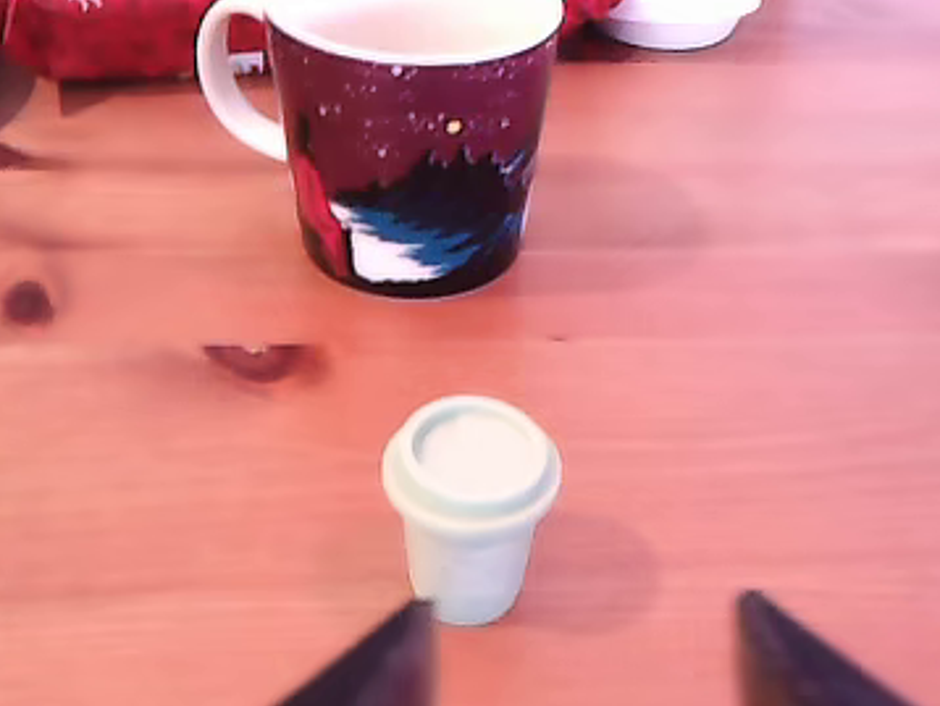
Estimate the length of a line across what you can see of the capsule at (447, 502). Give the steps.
Physical size ~ 3.4 cm
Edge pixels: (382, 477), (534, 535)
Size in the image = sqrt((534 - 382)**2 + (535 - 477)**2) = 163 px
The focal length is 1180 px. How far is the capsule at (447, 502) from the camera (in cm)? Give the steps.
Depth = focal length * physical size / size in the image = 1180 * 3.4 / 163 = 24.6 cm
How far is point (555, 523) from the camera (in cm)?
29.0
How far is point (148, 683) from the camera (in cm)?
24.8
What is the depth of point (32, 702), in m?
0.242
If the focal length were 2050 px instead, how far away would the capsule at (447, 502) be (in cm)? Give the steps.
Depth = focal length * physical size / size in the image = 2050 * 3.4 / 163 = 42.8 cm
